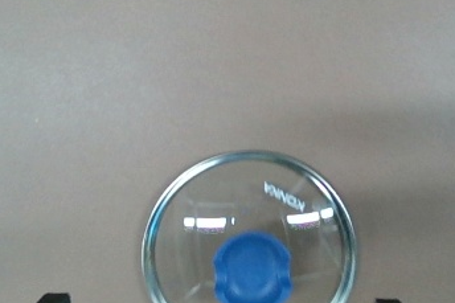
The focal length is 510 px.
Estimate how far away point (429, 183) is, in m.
0.422
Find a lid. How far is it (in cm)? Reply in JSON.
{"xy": [249, 254], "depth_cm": 36.2}
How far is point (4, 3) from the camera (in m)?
0.401
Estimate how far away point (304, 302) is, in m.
0.421
